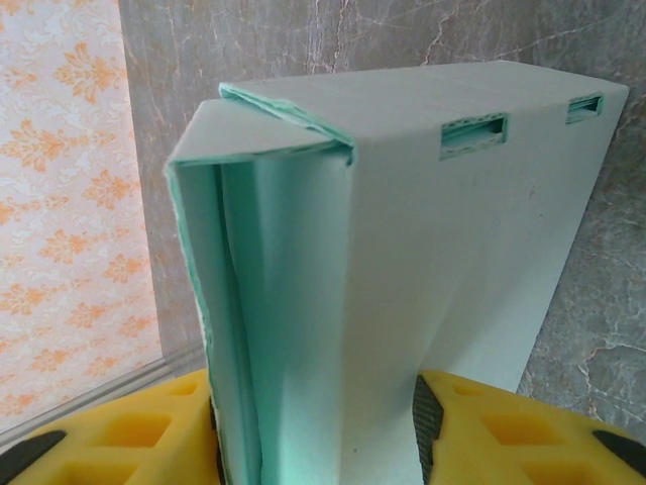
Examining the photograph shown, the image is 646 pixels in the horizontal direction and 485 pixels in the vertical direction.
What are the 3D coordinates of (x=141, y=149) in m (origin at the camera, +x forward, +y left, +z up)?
(0.452, 0.214, 0.104)

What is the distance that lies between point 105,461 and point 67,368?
717 mm

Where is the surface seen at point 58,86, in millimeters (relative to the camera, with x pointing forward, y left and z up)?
(390, 269, 153)

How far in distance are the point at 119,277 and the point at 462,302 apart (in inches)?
23.63

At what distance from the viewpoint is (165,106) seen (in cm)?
36.1

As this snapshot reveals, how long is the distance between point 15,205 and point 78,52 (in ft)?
0.606

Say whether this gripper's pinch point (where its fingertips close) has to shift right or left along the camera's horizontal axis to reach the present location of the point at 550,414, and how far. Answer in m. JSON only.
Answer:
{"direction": "right", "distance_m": 0.039}

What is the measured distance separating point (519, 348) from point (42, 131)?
1.560 ft

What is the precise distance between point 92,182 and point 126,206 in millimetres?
57

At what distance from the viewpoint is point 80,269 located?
1.752 feet

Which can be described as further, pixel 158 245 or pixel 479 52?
pixel 158 245

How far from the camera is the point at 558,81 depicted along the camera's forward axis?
105 mm

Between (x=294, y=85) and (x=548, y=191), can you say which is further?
(x=548, y=191)

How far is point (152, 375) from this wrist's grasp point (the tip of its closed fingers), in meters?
0.776

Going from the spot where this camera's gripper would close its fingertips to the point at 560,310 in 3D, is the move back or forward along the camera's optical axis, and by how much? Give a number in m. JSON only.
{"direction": "forward", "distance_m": 0.046}

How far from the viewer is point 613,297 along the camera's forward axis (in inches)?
4.92

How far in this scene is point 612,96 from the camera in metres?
0.102

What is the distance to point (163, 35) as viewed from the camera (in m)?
0.320

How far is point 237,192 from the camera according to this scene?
0.062 meters

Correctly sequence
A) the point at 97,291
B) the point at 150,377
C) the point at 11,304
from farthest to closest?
the point at 150,377
the point at 97,291
the point at 11,304

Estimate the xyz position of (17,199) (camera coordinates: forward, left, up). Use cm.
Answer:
(43.1, 34.1, 4.4)

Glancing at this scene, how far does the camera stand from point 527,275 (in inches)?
4.63

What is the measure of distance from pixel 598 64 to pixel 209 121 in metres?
0.110

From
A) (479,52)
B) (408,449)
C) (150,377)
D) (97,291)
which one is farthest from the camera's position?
(150,377)

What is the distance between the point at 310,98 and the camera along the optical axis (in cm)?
7.2

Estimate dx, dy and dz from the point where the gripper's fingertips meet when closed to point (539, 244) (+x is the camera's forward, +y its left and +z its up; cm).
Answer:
(2.1, -6.2, 3.4)

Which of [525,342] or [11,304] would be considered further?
[11,304]
